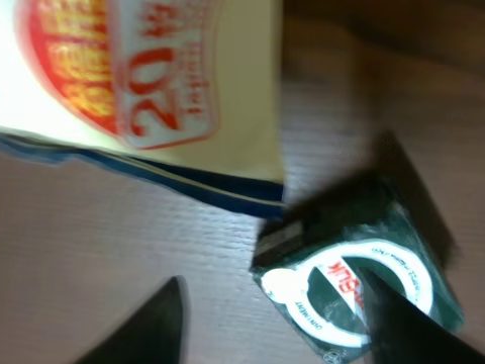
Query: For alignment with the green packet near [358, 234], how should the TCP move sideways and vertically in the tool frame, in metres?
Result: Right 0.034 metres, up 0.005 metres.
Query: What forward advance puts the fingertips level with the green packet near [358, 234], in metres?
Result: 0.027 metres.
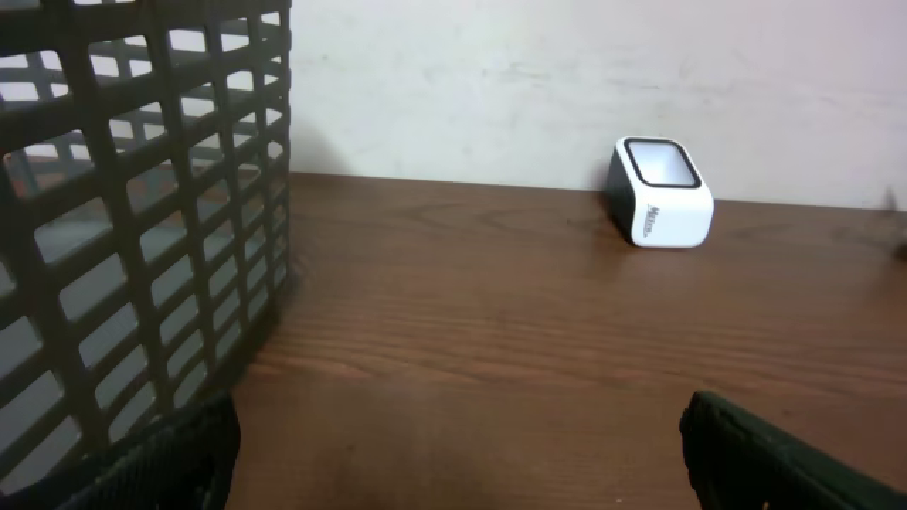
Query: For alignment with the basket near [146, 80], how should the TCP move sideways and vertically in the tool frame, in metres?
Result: Left 0.110 metres, up 0.057 metres.
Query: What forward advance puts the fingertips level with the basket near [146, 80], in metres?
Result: 0.103 metres.
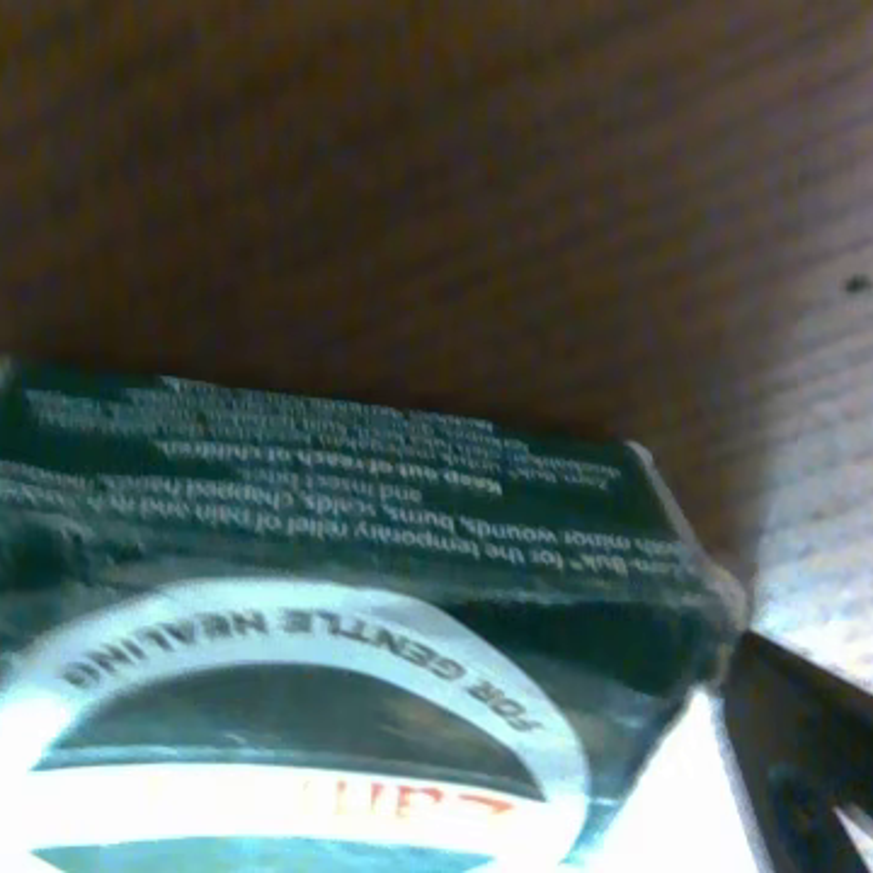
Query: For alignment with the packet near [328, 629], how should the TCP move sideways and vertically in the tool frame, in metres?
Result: Right 0.001 metres, up 0.031 metres.
